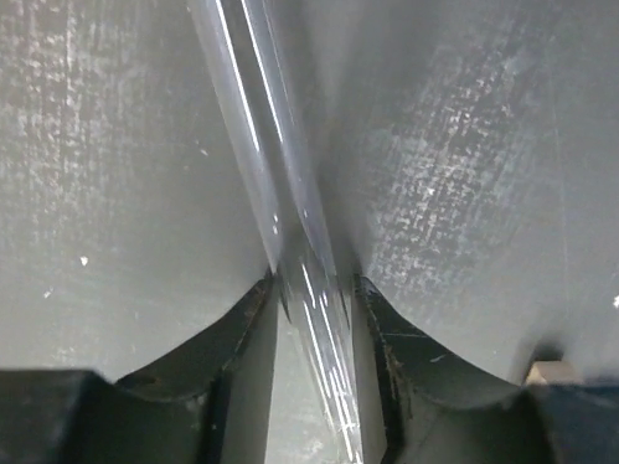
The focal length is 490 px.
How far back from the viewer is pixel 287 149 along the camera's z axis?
128 millimetres

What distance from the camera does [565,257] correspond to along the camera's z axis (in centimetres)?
14.7

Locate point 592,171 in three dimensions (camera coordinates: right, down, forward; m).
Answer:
(0.078, -0.017, 0.133)

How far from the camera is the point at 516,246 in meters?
0.144

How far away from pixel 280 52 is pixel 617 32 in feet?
0.266

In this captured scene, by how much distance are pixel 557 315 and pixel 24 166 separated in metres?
0.167

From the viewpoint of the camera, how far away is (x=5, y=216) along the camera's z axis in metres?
0.137

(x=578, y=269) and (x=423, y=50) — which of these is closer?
(x=423, y=50)

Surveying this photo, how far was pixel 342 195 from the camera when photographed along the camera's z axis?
0.135 metres

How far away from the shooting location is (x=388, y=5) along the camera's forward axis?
0.365ft

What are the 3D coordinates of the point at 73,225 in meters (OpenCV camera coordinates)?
(-0.068, -0.002, 0.139)

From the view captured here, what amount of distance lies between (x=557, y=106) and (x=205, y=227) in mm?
100

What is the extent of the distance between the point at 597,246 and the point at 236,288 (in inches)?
4.34

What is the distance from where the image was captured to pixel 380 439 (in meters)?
0.076

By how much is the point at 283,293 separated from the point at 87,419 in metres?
0.117

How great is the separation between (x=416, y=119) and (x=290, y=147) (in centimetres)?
3.3

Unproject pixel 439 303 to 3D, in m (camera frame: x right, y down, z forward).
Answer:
(0.041, 0.023, 0.154)

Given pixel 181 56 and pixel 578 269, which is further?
pixel 578 269

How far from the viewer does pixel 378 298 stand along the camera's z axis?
0.397 feet

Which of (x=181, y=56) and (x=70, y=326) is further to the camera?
(x=70, y=326)

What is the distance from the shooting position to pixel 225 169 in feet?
0.429
